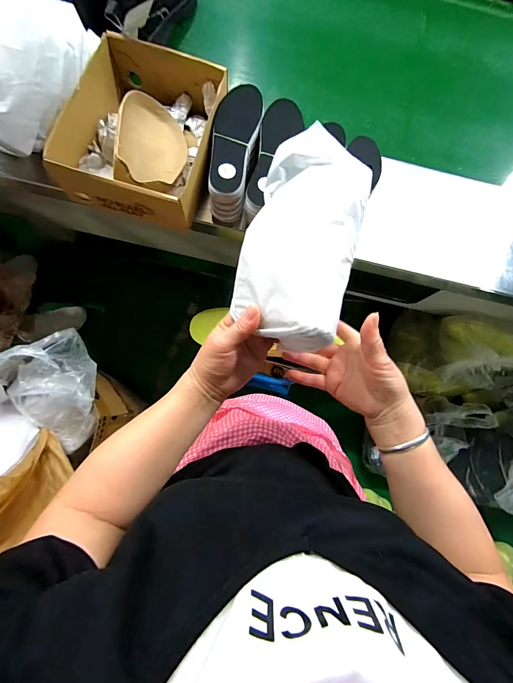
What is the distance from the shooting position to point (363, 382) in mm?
326

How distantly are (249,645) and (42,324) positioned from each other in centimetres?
129.4

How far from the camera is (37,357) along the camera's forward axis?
0.733 m

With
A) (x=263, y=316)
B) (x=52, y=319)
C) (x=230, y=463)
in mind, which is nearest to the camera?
(x=263, y=316)

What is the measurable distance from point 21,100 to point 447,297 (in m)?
1.270

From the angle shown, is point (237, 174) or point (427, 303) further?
point (427, 303)

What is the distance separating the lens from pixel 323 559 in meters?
0.184

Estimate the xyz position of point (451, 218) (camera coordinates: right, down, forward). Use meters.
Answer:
(0.503, -0.318, 0.780)

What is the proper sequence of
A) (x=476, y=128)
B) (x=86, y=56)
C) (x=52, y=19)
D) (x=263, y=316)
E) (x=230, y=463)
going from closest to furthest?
1. (x=263, y=316)
2. (x=230, y=463)
3. (x=52, y=19)
4. (x=86, y=56)
5. (x=476, y=128)

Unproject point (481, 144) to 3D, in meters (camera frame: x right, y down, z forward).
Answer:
(0.516, -0.452, 0.693)

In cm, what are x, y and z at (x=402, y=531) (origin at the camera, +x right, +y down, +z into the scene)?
(11.3, 14.8, 23.5)

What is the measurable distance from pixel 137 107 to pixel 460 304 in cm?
115.3

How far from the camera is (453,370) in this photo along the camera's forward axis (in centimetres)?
103.6

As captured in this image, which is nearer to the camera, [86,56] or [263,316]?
[263,316]

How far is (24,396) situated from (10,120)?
62.4 centimetres

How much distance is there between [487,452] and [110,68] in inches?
57.48

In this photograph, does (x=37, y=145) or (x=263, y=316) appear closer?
(x=263, y=316)

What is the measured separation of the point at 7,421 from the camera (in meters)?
0.860

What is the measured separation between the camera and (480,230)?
728 millimetres

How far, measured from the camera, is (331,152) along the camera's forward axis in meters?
0.311

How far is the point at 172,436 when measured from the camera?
0.306 m

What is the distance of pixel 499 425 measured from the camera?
1.007 m

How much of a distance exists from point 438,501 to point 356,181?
33.3 centimetres
